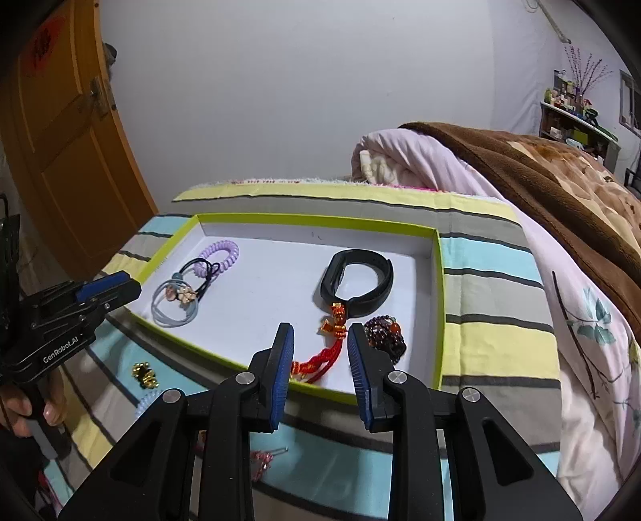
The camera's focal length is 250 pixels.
lens-to-point at [303, 456] distance - 0.119 meters
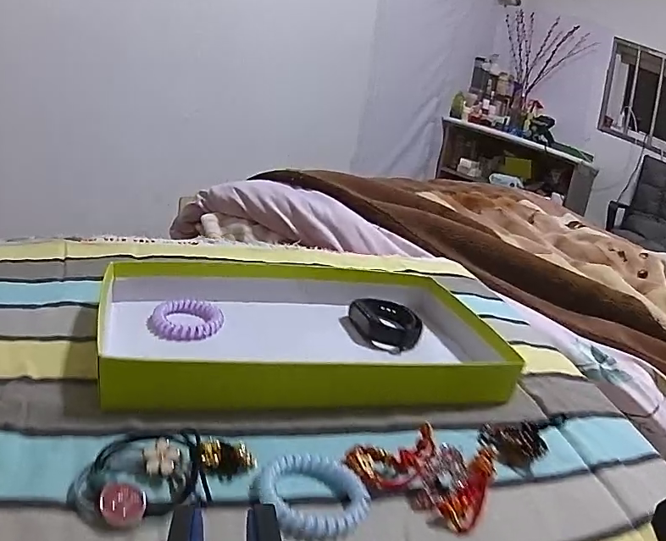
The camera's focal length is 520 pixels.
lens-to-point at [291, 87] distance - 1.749 meters
